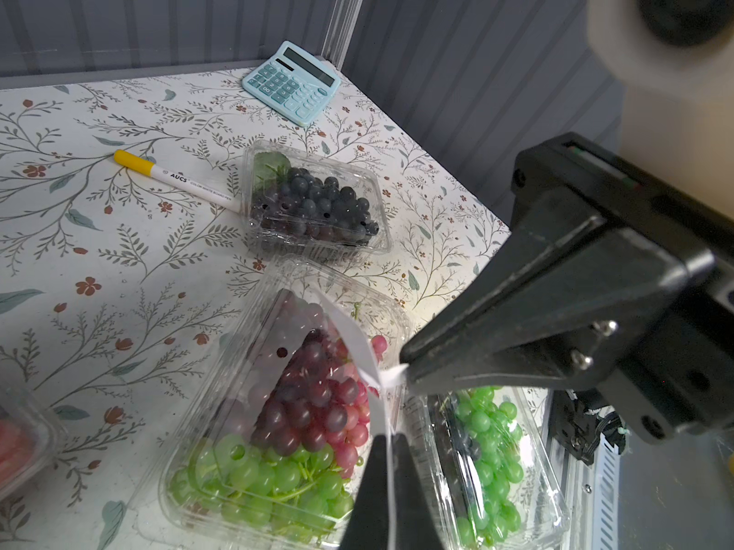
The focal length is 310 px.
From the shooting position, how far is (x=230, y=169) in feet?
1.378

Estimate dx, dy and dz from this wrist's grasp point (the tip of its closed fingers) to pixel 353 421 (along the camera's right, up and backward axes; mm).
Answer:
(-17, -65, -165)

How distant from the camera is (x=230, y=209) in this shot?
1.256 ft

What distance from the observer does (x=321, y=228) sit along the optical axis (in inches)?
13.31

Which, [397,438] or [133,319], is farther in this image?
[133,319]

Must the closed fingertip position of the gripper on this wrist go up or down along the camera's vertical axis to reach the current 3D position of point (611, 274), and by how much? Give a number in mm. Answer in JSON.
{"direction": "up", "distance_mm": 50}

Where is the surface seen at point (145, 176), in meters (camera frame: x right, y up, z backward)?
(-0.246, 0.103, -0.363)

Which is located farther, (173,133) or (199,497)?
(173,133)

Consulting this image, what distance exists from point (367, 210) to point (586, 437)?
1.368ft

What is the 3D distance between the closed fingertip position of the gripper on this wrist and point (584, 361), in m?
0.070

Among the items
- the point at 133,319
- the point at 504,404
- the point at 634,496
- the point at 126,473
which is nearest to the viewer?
the point at 126,473

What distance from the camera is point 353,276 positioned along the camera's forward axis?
410 mm

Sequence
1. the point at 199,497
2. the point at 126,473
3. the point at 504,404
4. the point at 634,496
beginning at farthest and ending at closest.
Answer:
the point at 634,496
the point at 504,404
the point at 126,473
the point at 199,497

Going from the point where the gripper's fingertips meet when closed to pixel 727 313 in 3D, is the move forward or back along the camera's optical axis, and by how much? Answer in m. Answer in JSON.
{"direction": "back", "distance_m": 0.020}

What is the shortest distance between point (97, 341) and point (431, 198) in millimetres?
508

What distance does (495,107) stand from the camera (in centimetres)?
61.0

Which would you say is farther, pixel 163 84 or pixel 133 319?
pixel 163 84

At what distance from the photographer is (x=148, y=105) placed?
0.420 metres

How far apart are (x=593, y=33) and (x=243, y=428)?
0.261m

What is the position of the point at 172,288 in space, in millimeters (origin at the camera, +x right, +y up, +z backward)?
(-186, -12, -312)

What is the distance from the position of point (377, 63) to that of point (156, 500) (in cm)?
80.1

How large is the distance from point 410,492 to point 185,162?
17.24 inches

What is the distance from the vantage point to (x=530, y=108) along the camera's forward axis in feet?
1.892

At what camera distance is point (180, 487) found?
198mm

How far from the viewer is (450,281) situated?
1.584ft

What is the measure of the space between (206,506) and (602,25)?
0.909ft

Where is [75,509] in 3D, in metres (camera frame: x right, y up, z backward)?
(-0.189, -0.143, -0.215)
